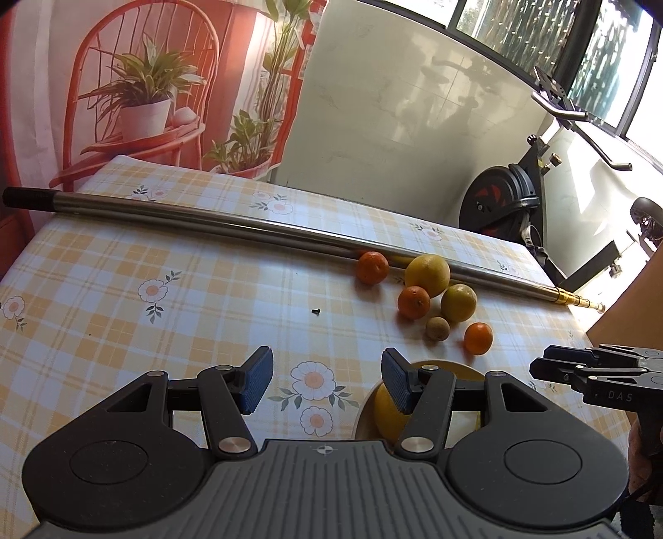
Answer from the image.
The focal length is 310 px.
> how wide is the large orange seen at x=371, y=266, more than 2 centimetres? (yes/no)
yes
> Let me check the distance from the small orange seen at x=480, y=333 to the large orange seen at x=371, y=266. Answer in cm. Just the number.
15.0
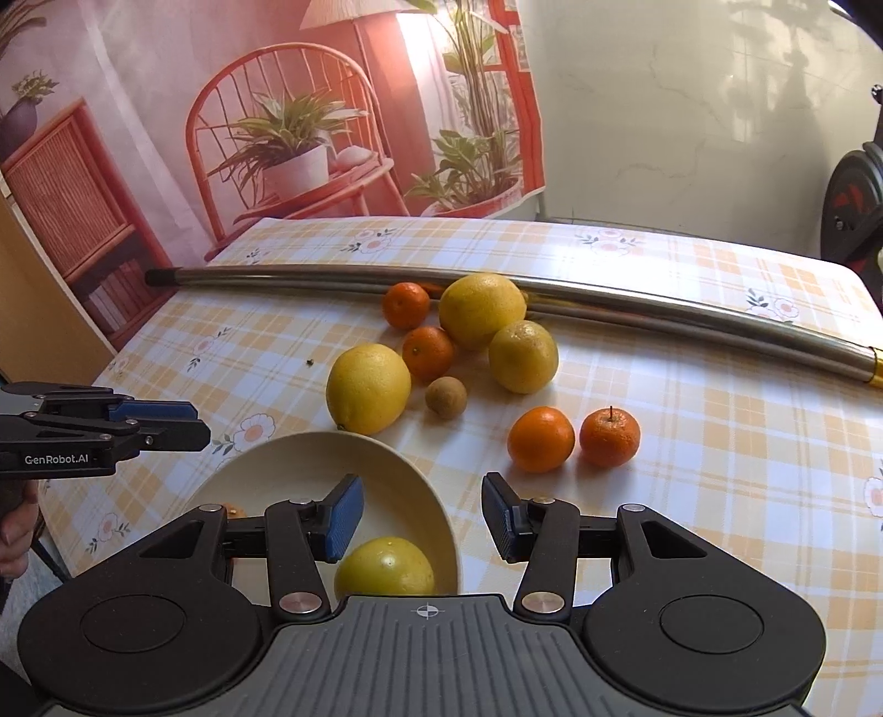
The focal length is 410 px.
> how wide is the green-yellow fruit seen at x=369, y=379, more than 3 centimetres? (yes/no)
yes
